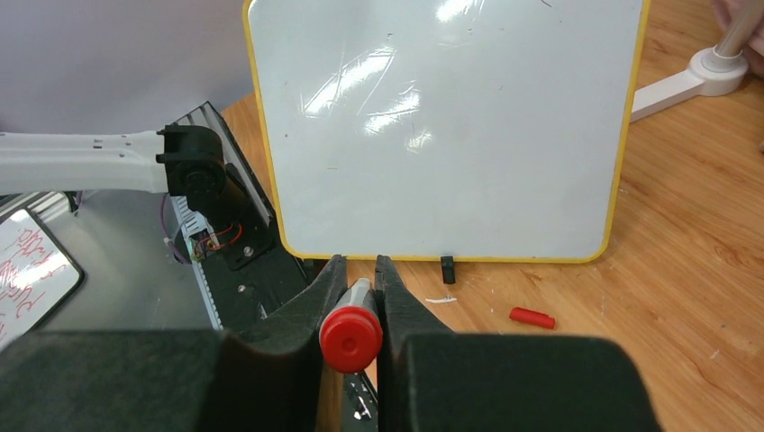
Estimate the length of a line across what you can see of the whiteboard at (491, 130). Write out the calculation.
Actual size ≈ 35.4 cm
Edges: (264, 130), (625, 130)
Apparent size = 625 - 264 = 361 px
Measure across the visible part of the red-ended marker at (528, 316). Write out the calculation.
Actual size ≈ 4.2 cm
Edges: (510, 312), (554, 323)
Apparent size = sqrt((554 - 510)^2 + (323 - 312)^2) = 45 px
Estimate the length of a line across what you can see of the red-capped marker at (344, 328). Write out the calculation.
Actual size ≈ 1.1 cm
Edges: (320, 334), (378, 321)
Apparent size = sqrt((378 - 320)^2 + (334 - 321)^2) = 59 px
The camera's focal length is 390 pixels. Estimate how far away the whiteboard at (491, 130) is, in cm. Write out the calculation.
Depth = focal length * actual size / apparent size = 390 * 35.4 / 361 = 38.2 cm
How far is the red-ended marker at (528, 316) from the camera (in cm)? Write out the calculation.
Depth = focal length * actual size / apparent size = 390 * 4.2 / 45 = 36.4 cm
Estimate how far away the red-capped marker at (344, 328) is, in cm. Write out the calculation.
Depth = focal length * actual size / apparent size = 390 * 1.1 / 59 = 7.3 cm
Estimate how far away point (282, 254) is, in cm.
51.5
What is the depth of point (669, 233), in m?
0.40
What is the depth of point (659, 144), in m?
0.45
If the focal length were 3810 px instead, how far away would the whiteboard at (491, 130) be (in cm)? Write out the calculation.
Depth = focal length * actual size / apparent size = 3810 * 35.4 / 361 = 373.6 cm
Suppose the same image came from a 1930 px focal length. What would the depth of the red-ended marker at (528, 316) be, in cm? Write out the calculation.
Depth = focal length * actual size / apparent size = 1930 * 4.2 / 45 = 180.1 cm
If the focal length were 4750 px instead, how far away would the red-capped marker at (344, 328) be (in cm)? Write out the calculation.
Depth = focal length * actual size / apparent size = 4750 * 1.1 / 59 = 88.6 cm
